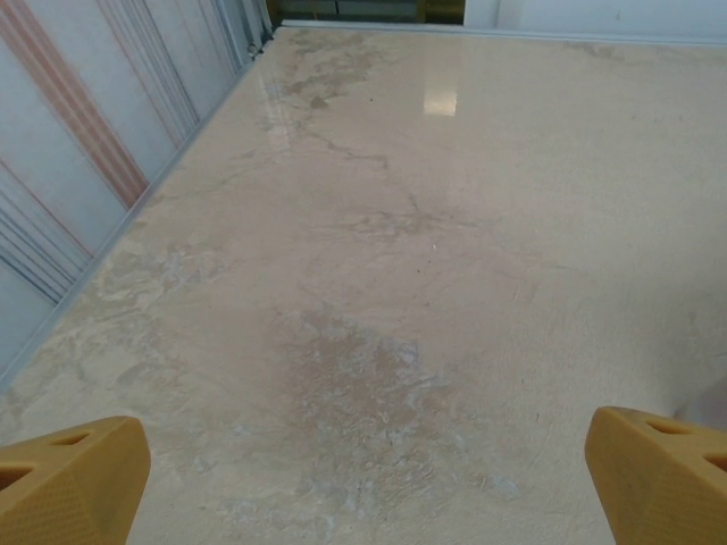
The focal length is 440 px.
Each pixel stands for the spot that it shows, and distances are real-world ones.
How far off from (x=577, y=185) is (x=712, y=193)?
0.083 metres

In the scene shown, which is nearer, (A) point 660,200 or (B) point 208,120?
(A) point 660,200

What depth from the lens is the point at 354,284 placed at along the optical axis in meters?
0.273

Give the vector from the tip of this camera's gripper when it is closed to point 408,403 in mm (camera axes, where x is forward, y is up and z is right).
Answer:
(133, -34, 24)

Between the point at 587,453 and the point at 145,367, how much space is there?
0.235 metres

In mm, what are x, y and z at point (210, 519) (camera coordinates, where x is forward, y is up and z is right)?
(203, -116, -69)

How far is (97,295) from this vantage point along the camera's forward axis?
288 mm

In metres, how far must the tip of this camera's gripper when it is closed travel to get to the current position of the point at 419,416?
0.137

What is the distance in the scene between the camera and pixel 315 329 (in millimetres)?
257

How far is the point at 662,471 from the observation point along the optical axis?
0.072 meters

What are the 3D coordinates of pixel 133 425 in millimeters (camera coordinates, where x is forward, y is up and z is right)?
(90, -32, -46)

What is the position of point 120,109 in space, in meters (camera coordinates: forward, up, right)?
(0.379, 0.138, -0.206)

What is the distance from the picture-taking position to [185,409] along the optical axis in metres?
0.236

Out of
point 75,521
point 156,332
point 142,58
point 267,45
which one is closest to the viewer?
point 75,521

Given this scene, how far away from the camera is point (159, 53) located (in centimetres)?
40.9

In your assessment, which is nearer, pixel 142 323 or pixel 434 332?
pixel 434 332

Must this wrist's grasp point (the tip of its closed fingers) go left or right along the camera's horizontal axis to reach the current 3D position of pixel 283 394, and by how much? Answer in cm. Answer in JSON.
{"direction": "left", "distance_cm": 4.1}

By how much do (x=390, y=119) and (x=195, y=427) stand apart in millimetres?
273

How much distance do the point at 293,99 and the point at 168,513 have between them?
1.094 ft

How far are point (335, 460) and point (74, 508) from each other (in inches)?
6.07

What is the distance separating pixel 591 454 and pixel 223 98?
42.8 centimetres

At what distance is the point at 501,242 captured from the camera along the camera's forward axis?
0.281 metres

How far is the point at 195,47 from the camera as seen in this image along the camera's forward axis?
0.453 m

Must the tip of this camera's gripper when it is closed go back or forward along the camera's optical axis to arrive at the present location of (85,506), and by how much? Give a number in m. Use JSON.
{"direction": "back", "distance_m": 0.018}

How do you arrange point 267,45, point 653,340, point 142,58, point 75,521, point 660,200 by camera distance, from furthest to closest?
point 267,45
point 142,58
point 660,200
point 653,340
point 75,521

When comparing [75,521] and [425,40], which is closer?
[75,521]

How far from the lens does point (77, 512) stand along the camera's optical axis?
2.89 inches
